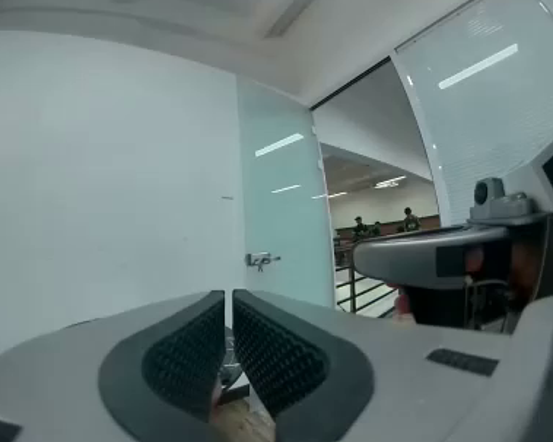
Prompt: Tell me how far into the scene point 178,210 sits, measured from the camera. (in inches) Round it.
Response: 48 in

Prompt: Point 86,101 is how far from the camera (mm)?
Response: 849 mm

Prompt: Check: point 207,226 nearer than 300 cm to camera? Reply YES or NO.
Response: YES

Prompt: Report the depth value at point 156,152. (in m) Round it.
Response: 1.14 m

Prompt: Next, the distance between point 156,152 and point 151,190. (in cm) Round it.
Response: 24 cm

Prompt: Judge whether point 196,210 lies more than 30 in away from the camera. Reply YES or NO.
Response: YES

